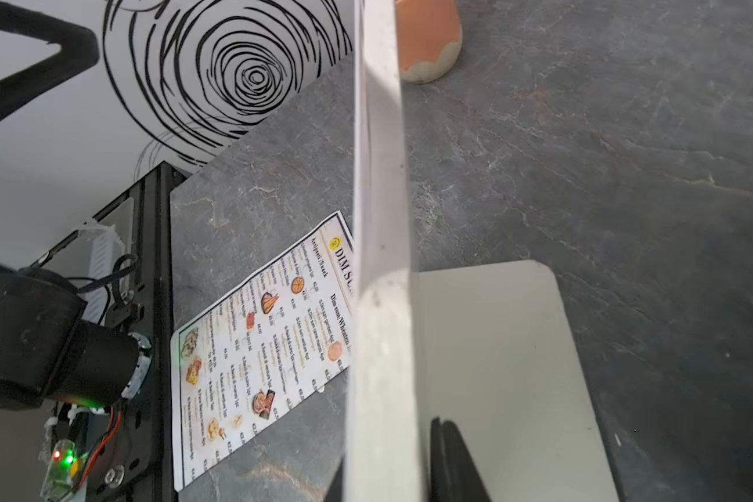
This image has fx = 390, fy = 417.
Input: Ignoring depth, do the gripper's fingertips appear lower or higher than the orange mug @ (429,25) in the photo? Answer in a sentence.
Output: In the photo, the gripper's fingertips appear lower than the orange mug @ (429,25).
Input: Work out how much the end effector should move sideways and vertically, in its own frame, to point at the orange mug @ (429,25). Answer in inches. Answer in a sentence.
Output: The in-plane displacement from the gripper axis to the orange mug @ (429,25) amounts to 0.8in right and 3.0in up.
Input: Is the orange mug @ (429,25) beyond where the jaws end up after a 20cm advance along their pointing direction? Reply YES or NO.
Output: YES
